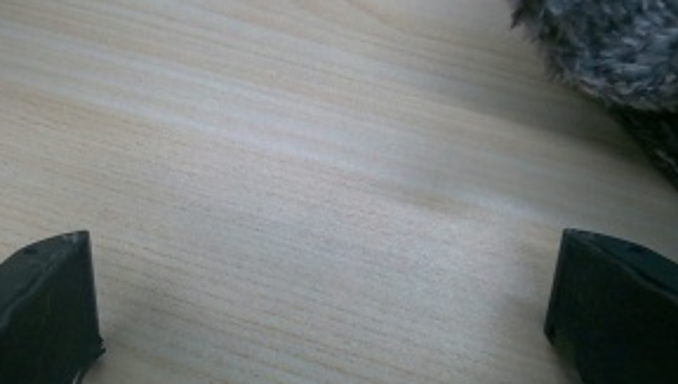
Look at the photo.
Estimate how far the surface at x=568, y=135 lies from the grey fuzzy cloth at pixel x=636, y=15 in the physical scene. Use centimeters.
=> 3.5 cm
Find the distance between the grey fuzzy cloth at pixel x=636, y=15 and the camera. Use centimeters.
=> 10.6 cm
Give the range difference of the surface at x=613, y=34 relative to the surface at x=3, y=298. Use centimeters.
=> 4.6 cm
